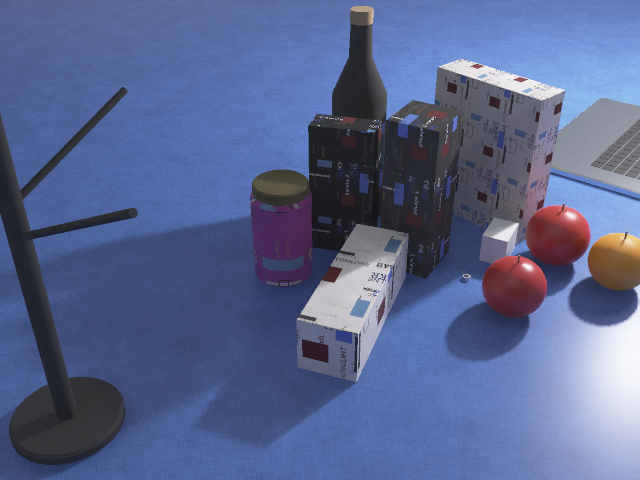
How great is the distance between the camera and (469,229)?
1060 mm

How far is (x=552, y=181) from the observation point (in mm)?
1182

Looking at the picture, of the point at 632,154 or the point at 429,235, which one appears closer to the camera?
the point at 429,235

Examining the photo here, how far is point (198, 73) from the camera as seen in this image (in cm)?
161.2

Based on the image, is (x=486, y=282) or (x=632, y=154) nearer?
(x=486, y=282)

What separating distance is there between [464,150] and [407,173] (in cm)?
17.7

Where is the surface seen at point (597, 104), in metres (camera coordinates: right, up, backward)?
(0.539, 0.263, -1.422)

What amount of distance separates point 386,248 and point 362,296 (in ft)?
0.336

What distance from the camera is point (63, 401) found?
72.0 centimetres

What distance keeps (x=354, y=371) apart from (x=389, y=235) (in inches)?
8.00

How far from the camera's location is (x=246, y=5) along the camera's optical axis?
81.76 inches

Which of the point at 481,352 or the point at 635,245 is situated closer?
the point at 481,352

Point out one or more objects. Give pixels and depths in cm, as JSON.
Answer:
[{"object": "box", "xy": [421, 180], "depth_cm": 88.8}, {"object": "block", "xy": [498, 240], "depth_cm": 96.4}]

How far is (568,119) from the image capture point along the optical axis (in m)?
1.391

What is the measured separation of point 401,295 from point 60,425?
16.88 inches

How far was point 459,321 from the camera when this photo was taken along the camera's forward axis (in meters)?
0.883

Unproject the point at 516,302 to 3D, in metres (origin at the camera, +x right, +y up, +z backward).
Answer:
(0.228, -0.073, -0.850)

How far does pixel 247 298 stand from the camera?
924 millimetres
